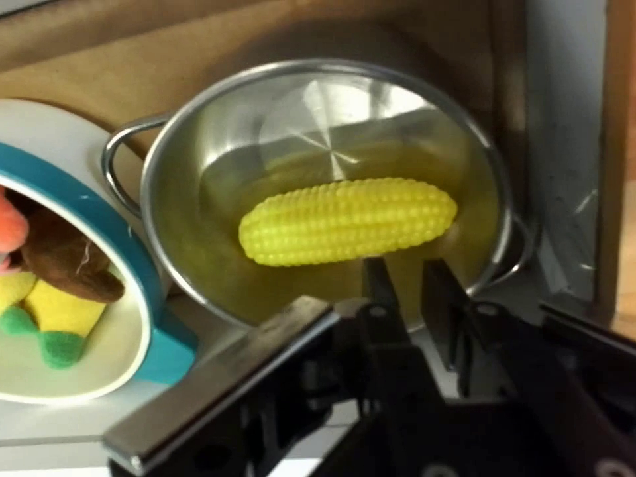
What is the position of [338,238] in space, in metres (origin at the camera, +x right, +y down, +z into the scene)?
(0.008, 0.000, 0.189)

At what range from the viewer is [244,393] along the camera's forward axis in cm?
9.5

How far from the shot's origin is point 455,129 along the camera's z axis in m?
0.168

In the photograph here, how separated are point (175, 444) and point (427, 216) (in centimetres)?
12.7

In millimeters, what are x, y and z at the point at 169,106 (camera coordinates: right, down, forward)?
(-59, -52, 195)

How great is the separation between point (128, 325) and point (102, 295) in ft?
0.078

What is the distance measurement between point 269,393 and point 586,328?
0.074 meters

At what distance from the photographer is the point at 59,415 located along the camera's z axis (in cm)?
21.7

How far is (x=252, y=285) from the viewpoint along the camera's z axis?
0.199 metres

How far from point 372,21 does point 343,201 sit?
0.211 feet

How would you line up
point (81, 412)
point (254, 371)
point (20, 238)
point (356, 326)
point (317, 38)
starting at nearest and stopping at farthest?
point (254, 371), point (356, 326), point (317, 38), point (20, 238), point (81, 412)

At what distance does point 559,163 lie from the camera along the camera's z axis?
138 millimetres

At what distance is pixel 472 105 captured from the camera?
0.175 metres

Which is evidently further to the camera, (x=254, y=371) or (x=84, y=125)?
(x=84, y=125)

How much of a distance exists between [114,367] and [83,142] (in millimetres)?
100

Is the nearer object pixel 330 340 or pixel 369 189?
pixel 330 340

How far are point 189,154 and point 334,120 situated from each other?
0.055 m

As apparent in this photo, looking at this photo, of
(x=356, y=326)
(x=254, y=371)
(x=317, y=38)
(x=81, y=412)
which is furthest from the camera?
(x=81, y=412)

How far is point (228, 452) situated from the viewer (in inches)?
3.67

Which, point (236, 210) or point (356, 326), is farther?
point (236, 210)

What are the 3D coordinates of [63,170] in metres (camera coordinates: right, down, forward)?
(-0.088, -0.023, 0.170)

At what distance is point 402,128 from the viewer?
0.588 feet

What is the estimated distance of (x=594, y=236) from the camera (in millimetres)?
117
